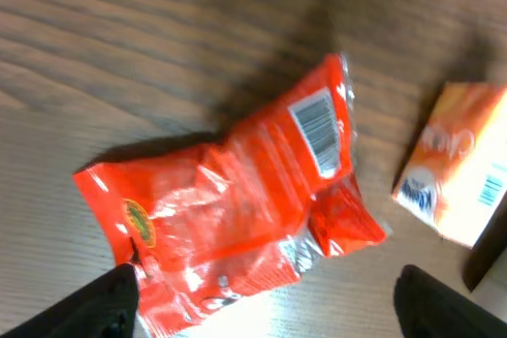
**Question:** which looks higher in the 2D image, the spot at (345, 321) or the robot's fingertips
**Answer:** The robot's fingertips are higher in the 2D image.

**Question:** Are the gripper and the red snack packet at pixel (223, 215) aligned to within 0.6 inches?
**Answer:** no

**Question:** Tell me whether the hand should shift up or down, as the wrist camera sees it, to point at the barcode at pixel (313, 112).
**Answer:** Should be up.

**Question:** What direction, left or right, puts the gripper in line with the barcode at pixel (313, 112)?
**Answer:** I'm going with right.

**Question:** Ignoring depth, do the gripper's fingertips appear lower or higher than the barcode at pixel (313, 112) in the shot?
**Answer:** In the shot, the gripper's fingertips appear lower than the barcode at pixel (313, 112).

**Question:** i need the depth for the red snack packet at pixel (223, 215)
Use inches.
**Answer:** About 6.3 inches.

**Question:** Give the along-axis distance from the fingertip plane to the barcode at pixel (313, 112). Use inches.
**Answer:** That'd be 3.1 inches.

